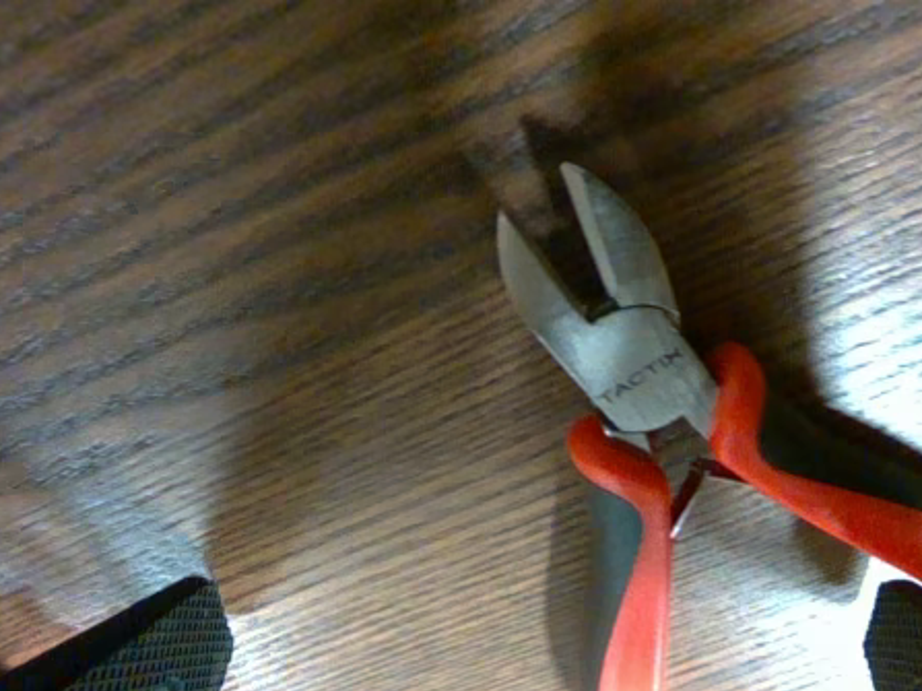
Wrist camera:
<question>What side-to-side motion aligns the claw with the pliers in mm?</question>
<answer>42 to the right</answer>
